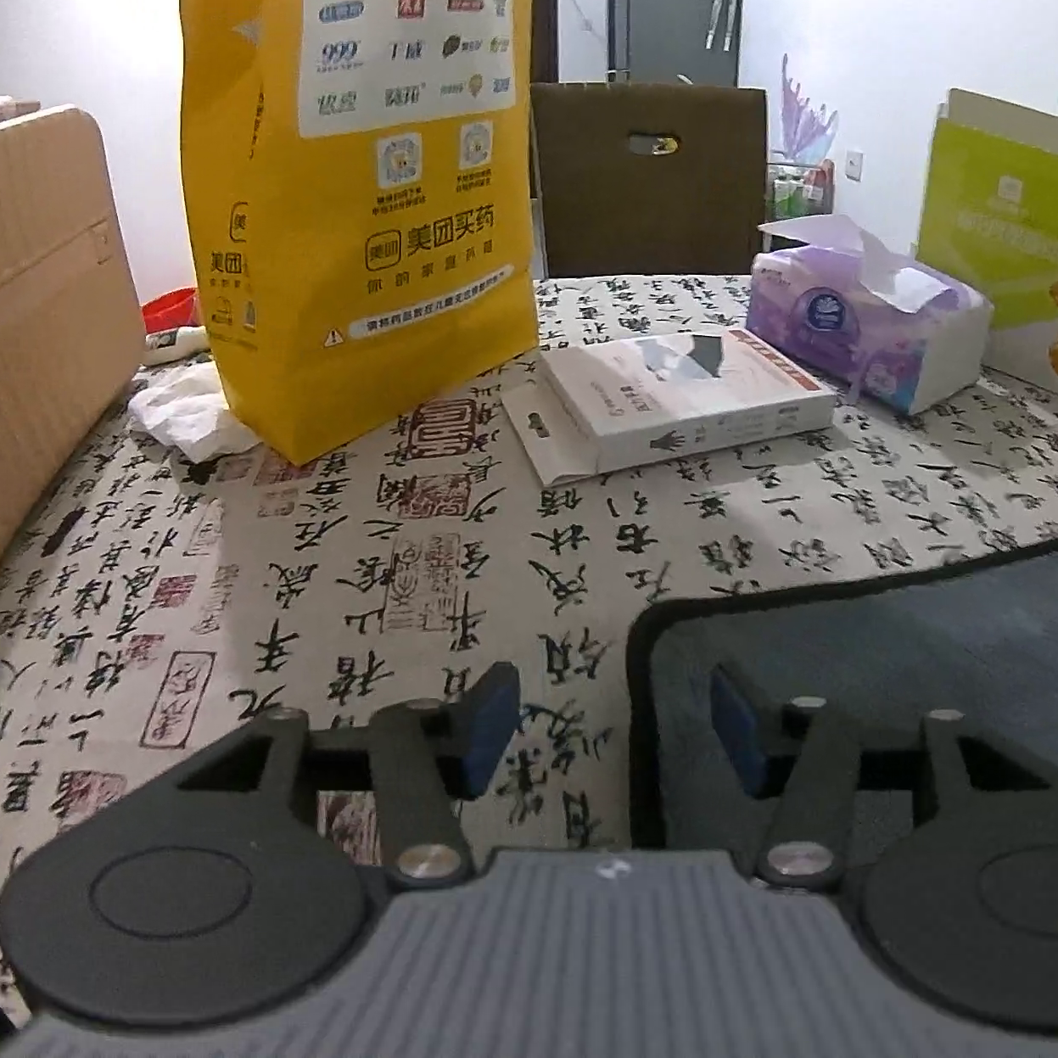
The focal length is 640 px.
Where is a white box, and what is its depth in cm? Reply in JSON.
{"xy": [636, 400], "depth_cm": 30.0}
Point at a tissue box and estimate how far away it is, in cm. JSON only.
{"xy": [853, 309], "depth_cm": 33.2}
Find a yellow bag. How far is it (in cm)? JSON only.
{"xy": [358, 217], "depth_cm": 23.6}
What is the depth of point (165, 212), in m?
1.891
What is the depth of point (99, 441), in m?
0.327
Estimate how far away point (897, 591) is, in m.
0.222
